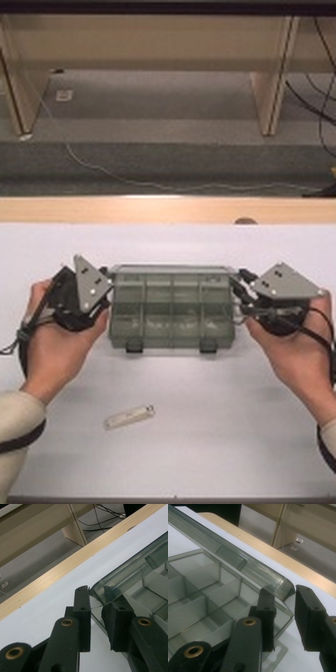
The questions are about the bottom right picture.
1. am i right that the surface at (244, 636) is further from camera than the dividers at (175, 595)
Nope
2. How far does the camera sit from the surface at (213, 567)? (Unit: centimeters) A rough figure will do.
Roughly 26 cm
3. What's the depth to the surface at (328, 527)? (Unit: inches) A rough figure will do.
Roughly 52 in
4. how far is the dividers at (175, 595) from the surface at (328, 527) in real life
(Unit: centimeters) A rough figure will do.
Roughly 148 cm
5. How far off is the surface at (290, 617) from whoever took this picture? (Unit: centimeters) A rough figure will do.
Roughly 19 cm
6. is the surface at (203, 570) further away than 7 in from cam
Yep
